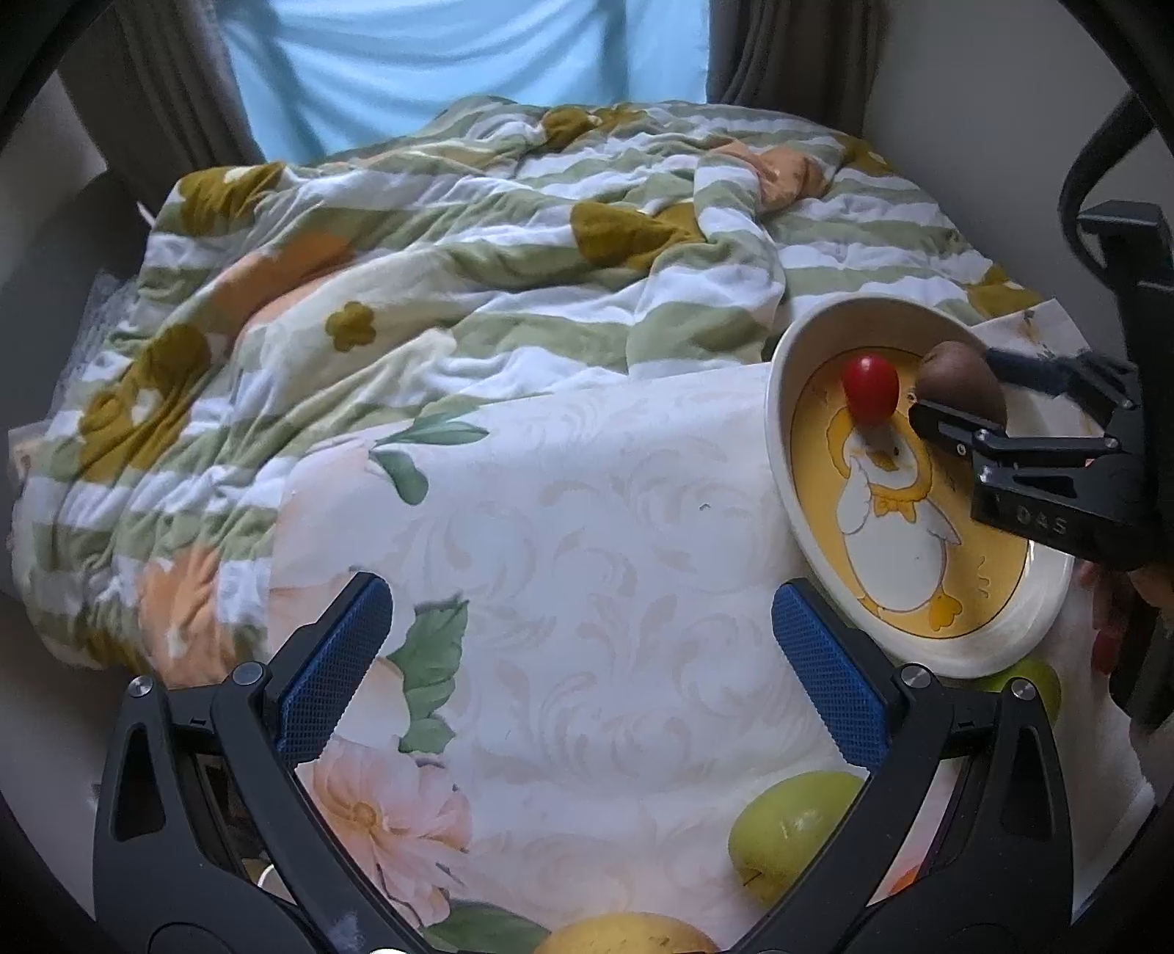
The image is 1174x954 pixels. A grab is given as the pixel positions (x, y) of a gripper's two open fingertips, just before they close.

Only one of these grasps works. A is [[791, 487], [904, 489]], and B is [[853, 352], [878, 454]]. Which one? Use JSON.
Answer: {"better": "B", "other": "misses"}

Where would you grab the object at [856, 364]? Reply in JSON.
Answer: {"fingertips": [[814, 396], [910, 402]]}

